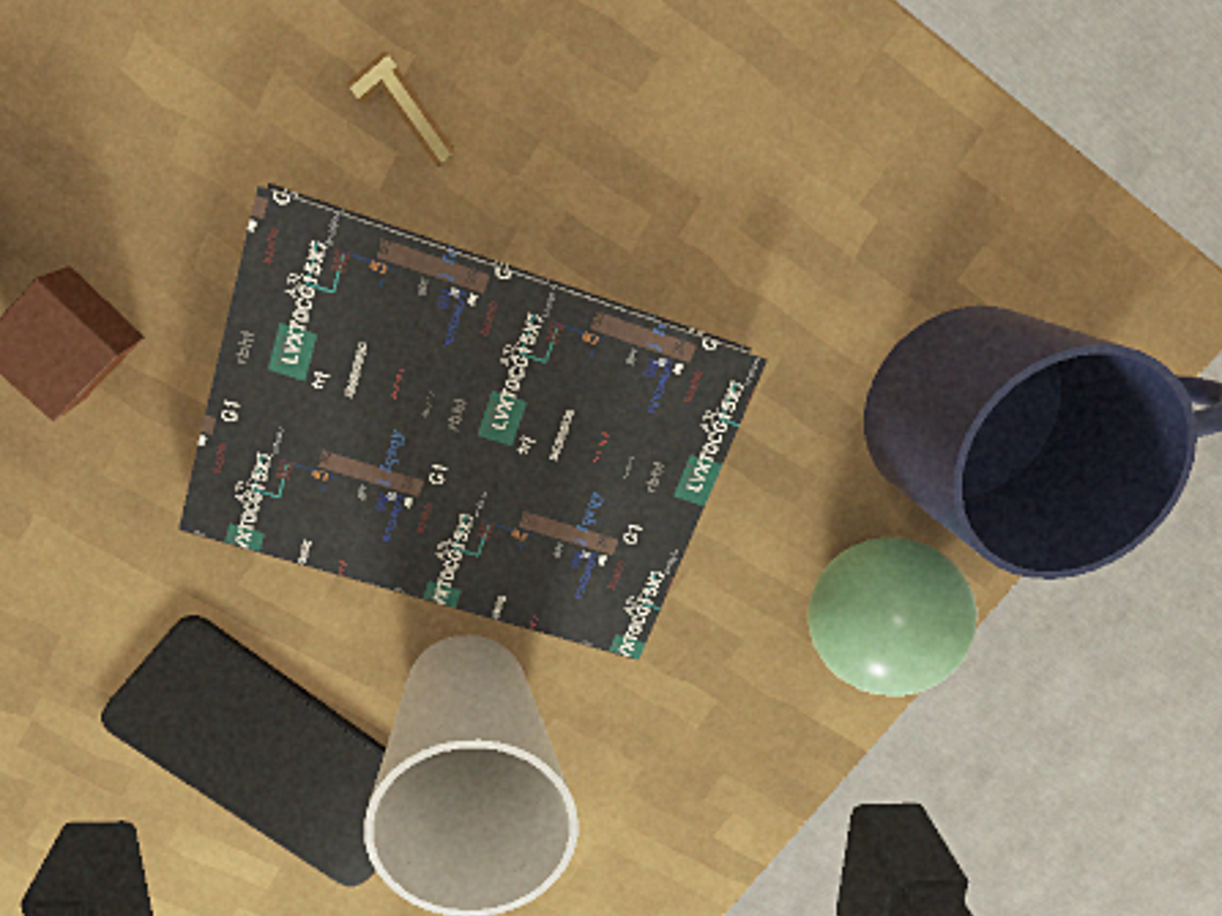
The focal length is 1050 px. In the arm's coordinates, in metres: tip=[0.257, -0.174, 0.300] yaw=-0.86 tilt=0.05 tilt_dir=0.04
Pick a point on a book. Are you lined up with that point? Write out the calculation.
Book: pixel (460, 427)
Spot straight below the gripper: (466, 414)
Gap right in the image ~ -0.002 m
Gap up in the image ~ -0.006 m
Image right, in the arm's axes = (cos(yaw), sin(yaw)) = (cos(-0.86), sin(-0.86)) = (0.652, -0.758)
Image up, in the arm's axes = (-sin(yaw), cos(yaw)) = (0.758, 0.652)
Move = gap right * image right + gap up * image up = -0.002 * (0.652, -0.758) + (-0.006) * (0.758, 0.652) = (-0.006, -0.002) m
Goal = tip + move = (0.257, -0.174) + (-0.006, -0.002) = (0.251, -0.176) m
Distance to move = sqrt((-0.006)**2 + (-0.002)**2) = 0.006 m
Lined up (within 0.02 m)? 0.006 < 0.02, so yes
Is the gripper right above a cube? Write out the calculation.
Cube: pixel (58, 343)
Spot straight below the gripper: (466, 414)
Gap right in the image ~ -0.147 m
Gap up in the image ~ 0.033 m
Image right, in the arm's axes = (cos(yaw), sin(yaw)) = (cos(-0.86), sin(-0.86)) = (0.652, -0.758)
Image up, in the arm's axes = (-sin(yaw), cos(yaw)) = (0.758, 0.652)
Move = gap right * image right + gap up * image up = -0.147 * (0.652, -0.758) + 0.033 * (0.758, 0.652) = (-0.071, 0.133) m
Goal = tip + move = (0.257, -0.174) + (-0.071, 0.133) = (0.186, -0.041) m
Distance to move = sqrt((-0.071)**2 + 0.133**2) = 0.151 m
Lined up (within 0.02 m)? 0.151 >= 0.02, so no
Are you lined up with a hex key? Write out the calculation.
Hex key: pixel (403, 105)
Spot straight below the gripper: (466, 414)
Gap right in the image ~ -0.020 m
Gap up in the image ~ 0.111 m
Image right, in the arm's axes = (cos(yaw), sin(yaw)) = (cos(-0.86), sin(-0.86)) = (0.652, -0.758)
Image up, in the arm's axes = (-sin(yaw), cos(yaw)) = (0.758, 0.652)
Move = gap right * image right + gap up * image up = -0.020 * (0.652, -0.758) + 0.111 * (0.758, 0.652) = (0.071, 0.088) m
Goal = tip + move = (0.257, -0.174) + (0.071, 0.088) = (0.328, -0.086) m
Distance to move = sqrt(0.071**2 + 0.088**2) = 0.113 m
Lined up (within 0.02 m)? 0.113 >= 0.02, so no
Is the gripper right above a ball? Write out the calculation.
Ball: pixel (892, 616)
Spot straight below the gripper: (466, 414)
Gap right in the image ~ 0.164 m
Gap up in the image ~ -0.076 m
Image right, in the arm's axes = (cos(yaw), sin(yaw)) = (cos(-0.86), sin(-0.86)) = (0.652, -0.758)
Image up, in the arm's axes = (-sin(yaw), cos(yaw)) = (0.758, 0.652)
Move = gap right * image right + gap up * image up = 0.164 * (0.652, -0.758) + (-0.076) * (0.758, 0.652) = (0.049, -0.174) m
Goal = tip + move = (0.257, -0.174) + (0.049, -0.174) = (0.306, -0.348) m
Distance to move = sqrt(0.049**2 + (-0.174)**2) = 0.181 m
Lined up (within 0.02 m)? 0.181 >= 0.02, so no
